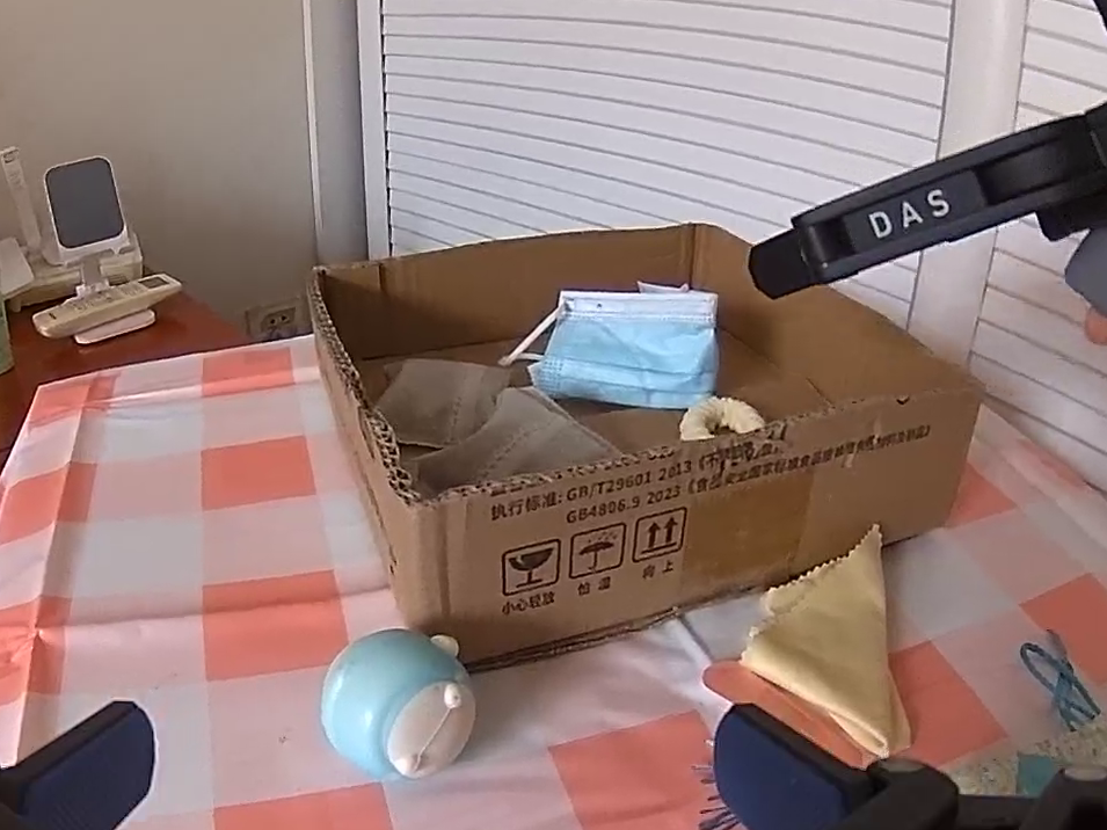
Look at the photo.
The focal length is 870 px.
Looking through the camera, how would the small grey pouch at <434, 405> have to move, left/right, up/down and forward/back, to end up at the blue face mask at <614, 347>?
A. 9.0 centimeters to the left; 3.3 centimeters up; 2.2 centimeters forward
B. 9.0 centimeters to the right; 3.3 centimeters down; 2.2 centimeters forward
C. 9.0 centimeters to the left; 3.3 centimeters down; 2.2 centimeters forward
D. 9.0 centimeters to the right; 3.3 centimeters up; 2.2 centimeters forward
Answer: D. 9.0 centimeters to the right; 3.3 centimeters up; 2.2 centimeters forward
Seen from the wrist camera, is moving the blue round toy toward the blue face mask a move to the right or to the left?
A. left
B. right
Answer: B. right
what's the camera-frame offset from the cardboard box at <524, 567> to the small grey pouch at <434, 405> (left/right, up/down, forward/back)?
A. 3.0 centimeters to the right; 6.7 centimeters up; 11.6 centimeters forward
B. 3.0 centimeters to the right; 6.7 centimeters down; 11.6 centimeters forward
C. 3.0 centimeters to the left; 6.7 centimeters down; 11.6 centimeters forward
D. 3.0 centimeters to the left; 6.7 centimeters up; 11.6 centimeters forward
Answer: D. 3.0 centimeters to the left; 6.7 centimeters up; 11.6 centimeters forward
